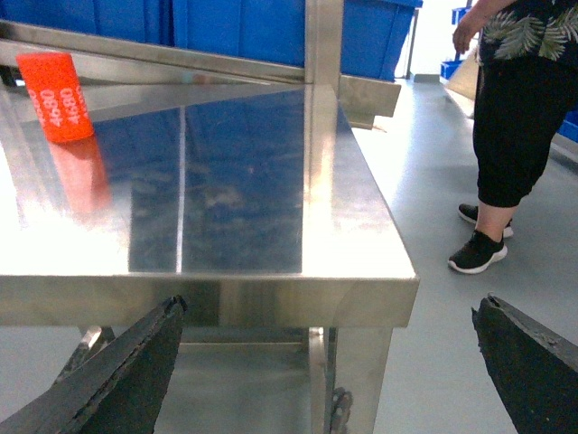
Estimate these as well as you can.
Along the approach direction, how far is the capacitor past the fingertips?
Still 29.9 centimetres.
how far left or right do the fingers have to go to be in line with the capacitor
Should be 25.5 centimetres to the left.
